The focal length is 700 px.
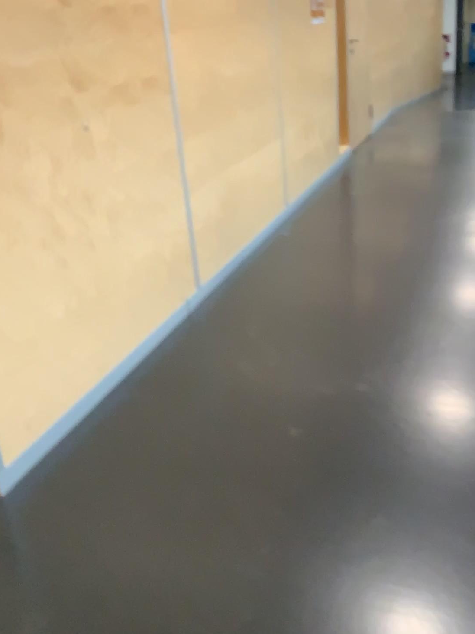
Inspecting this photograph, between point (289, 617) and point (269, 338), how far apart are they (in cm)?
165

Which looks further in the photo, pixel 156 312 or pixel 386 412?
pixel 156 312

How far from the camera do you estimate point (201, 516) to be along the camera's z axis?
6.97 ft

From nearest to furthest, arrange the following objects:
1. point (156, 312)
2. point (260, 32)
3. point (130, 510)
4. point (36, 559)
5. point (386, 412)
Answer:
point (36, 559)
point (130, 510)
point (386, 412)
point (156, 312)
point (260, 32)

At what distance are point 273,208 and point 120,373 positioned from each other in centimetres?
213

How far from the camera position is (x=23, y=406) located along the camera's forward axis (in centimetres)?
236

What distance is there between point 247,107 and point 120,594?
2976 millimetres

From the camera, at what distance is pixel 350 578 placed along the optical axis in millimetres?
1828

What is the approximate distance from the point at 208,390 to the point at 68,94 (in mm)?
1254

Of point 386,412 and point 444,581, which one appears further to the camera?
point 386,412

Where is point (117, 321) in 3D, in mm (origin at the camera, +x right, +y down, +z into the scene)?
(-498, 20, 2891)

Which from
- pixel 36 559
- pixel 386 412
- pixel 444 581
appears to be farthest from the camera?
pixel 386 412

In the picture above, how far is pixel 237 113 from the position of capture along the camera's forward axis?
3943mm

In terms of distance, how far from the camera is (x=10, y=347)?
2266 mm

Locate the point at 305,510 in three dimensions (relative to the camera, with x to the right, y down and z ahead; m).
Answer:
(0.20, 0.58, 2.10)

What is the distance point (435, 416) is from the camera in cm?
250

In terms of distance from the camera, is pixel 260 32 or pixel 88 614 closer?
pixel 88 614

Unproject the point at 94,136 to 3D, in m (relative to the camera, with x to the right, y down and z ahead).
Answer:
(-0.54, -0.68, 2.63)

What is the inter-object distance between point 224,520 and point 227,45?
8.71ft

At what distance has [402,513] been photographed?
6.68 ft

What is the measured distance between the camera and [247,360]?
3.07 meters

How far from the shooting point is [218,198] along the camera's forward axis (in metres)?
3.79

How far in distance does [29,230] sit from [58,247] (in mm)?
170
